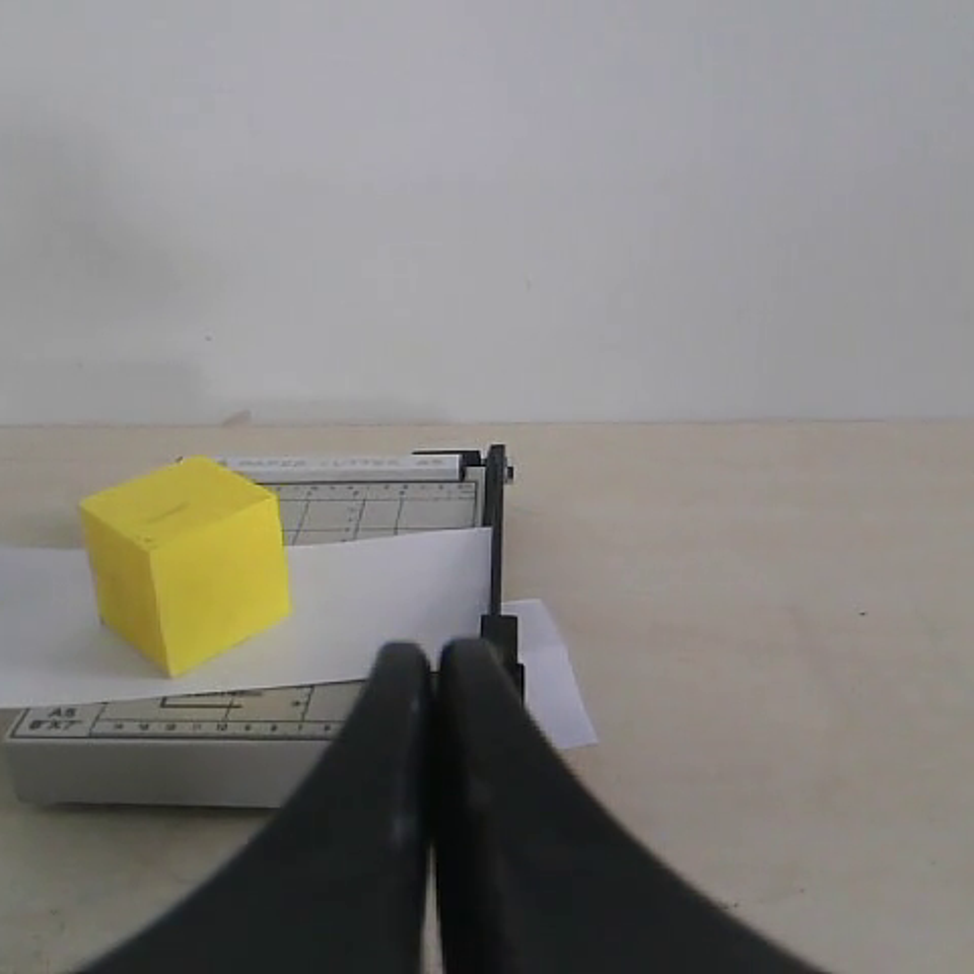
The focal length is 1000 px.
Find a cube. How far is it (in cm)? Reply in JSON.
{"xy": [187, 536], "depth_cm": 39.5}
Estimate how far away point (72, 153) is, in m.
0.633
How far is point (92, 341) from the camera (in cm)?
69.6
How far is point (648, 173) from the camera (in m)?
0.605
